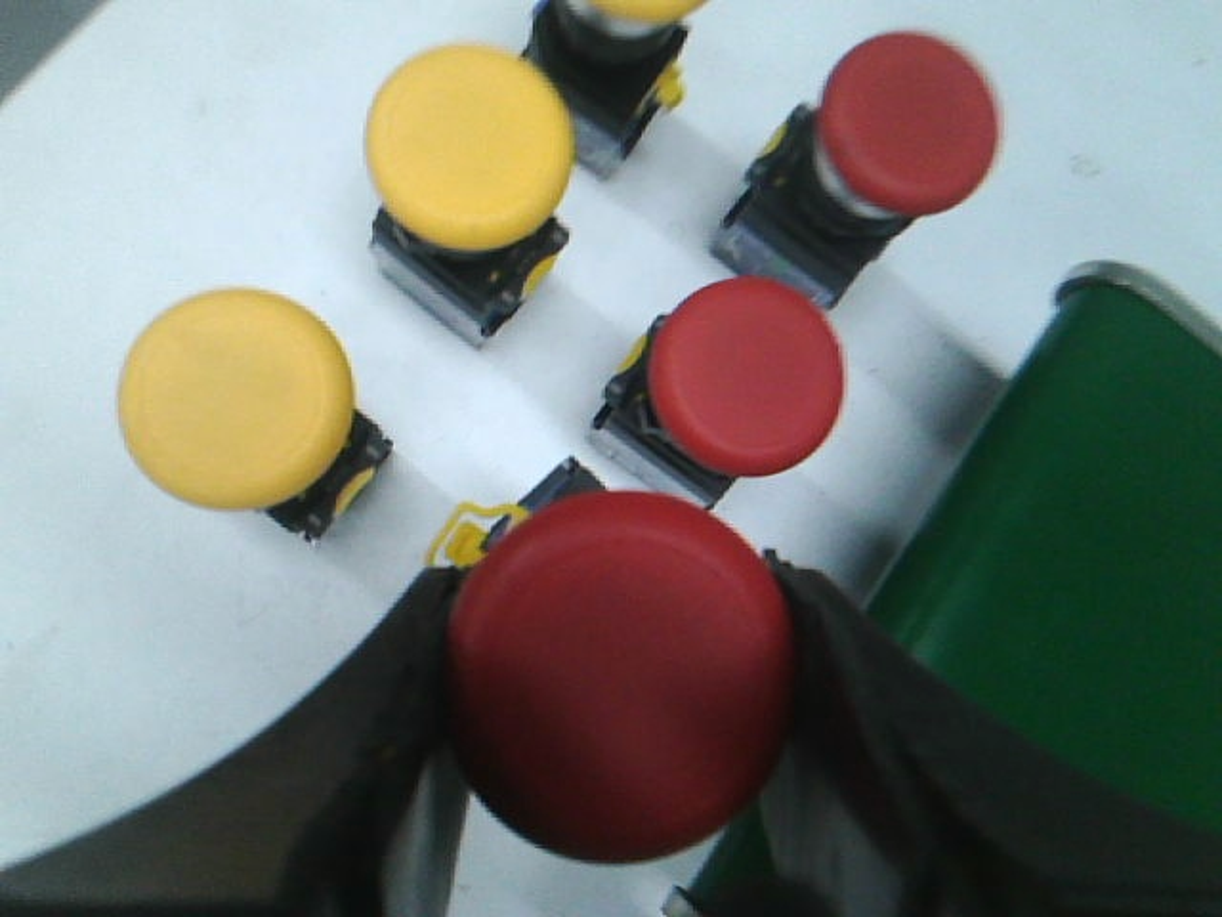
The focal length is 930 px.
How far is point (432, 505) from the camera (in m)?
0.234
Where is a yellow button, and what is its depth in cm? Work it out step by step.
Pixel: (468, 132)
Opposite edges: (367, 149), (573, 149)
Apparent size = 573 - 367 = 206 px
True size ≈ 3.7 cm
Depth = focal length · true size / apparent size = 930 · 3.7 / 206 = 16.7 cm
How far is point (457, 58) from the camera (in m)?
0.174
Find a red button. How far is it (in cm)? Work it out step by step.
Pixel: (621, 639)
Opposite edges: (621, 493), (621, 860)
Apparent size = 860 - 493 = 367 px
True size ≈ 4.0 cm
Depth = focal length · true size / apparent size = 930 · 4.0 / 367 = 10.1 cm
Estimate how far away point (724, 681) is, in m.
0.104
